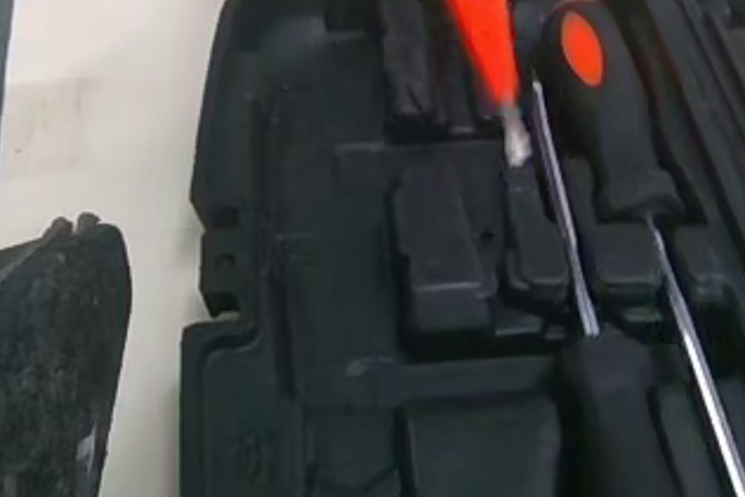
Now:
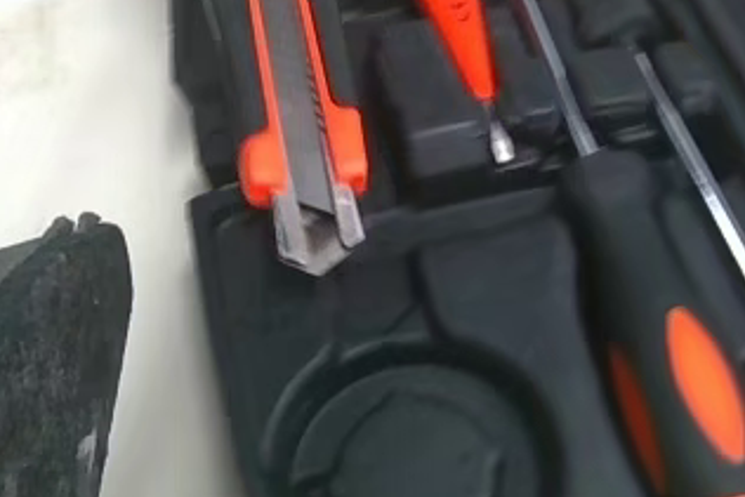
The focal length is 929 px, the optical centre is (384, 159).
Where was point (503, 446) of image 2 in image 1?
out of view
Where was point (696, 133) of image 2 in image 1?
[701, 326]
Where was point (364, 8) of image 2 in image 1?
[390, 142]
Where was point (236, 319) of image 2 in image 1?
[213, 456]
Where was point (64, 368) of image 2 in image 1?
on the gripper
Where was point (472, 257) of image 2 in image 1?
[457, 425]
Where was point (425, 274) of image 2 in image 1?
[407, 436]
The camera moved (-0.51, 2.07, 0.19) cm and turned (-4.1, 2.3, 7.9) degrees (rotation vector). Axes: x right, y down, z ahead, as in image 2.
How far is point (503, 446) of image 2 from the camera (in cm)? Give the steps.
Match in image 1: out of view, so can't triangulate
Depth ≈ 18.9 cm
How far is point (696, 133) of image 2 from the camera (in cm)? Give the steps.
Match in image 1: (701, 326)
Lens distortion: small
Corrected for the turn = (701, 326) rotated by (4.1, -2.3, -7.9) degrees = (672, 215)
Shift in y = 215 - 133 = 82 px
Pixels from centre = 215 - 159 = 56 px
Depth = (focal length × move down - pixels from centre × move ahead) / shift = (929 × 2.07 - 56 × 0.19) / 82 = (1923.03 - 10.64) / 82 = 1912.39 / 82 = 23.3 cm
